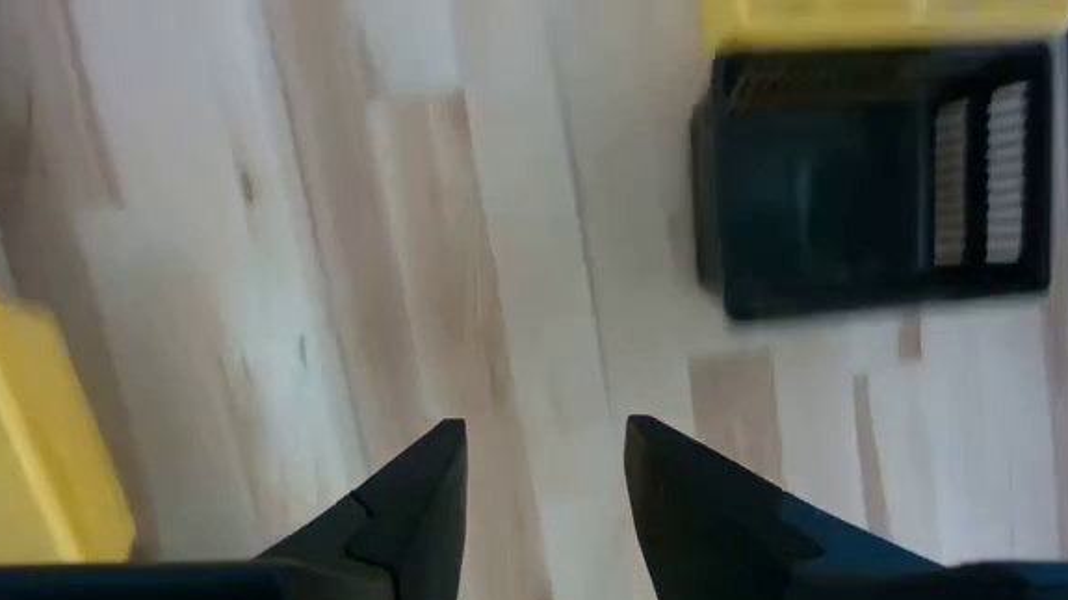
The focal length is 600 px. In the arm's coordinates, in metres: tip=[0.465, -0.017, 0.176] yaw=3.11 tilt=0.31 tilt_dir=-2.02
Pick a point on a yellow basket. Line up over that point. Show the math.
Yellow basket: pixel (8, 498)
Spot straight below the gripper: (465, 357)
Offset right in the picture ≈ -0.172 m
Offset up in the picture ≈ -0.043 m
Picture right, in the arm's axes = (cos(yaw), sin(yaw)) = (cos(3.11), sin(3.11)) = (-1.000, 0.032)
Picture up, in the arm's axes = (-sin(yaw), cos(yaw)) = (-0.032, -1.000)
Move = offset right × picture right + offset up × picture up = -0.172 × (-1.000, 0.032) + (-0.043) × (-0.032, -1.000) = (0.173, 0.037) m
Target = tip + move = (0.465, -0.017) + (0.173, 0.037) = (0.638, 0.020) m
Length of the move = √(0.173² + 0.037²) = 0.177 m
Lined up before moving (within 0.02 m)? 0.177 ≥ 0.02, so no
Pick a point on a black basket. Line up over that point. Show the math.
Black basket: pixel (870, 151)
Spot straight below the gripper: (465, 357)
Offset right in the picture ≈ 0.207 m
Offset up in the picture ≈ 0.102 m
Picture right, in the arm's axes = (cos(yaw), sin(yaw)) = (cos(3.11), sin(3.11)) = (-1.000, 0.032)
Picture up, in the arm's axes = (-sin(yaw), cos(yaw)) = (-0.032, -1.000)
Move = offset right × picture right + offset up × picture up = 0.207 × (-1.000, 0.032) + 0.102 × (-0.032, -1.000) = (-0.210, -0.095) m
Target = tip + move = (0.465, -0.017) + (-0.210, -0.095) = (0.255, -0.112) m
Length of the move = √((-0.210)² + (-0.095)²) = 0.230 m
Lined up before moving (within 0.02 m)? 0.230 ≥ 0.02, so no
